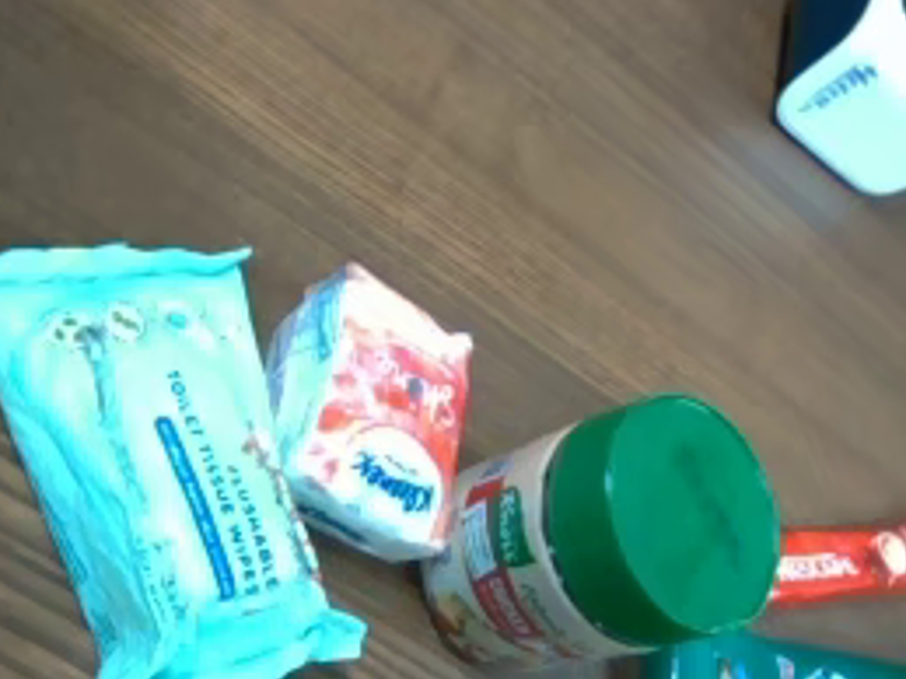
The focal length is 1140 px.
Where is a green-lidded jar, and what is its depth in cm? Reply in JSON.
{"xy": [606, 561], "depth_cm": 28.6}
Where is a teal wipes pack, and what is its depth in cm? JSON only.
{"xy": [110, 330], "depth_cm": 28.5}
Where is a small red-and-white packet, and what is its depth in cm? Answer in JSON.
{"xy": [879, 561], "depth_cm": 46.0}
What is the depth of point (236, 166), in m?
0.35
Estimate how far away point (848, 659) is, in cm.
43.1
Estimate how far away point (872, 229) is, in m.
0.55
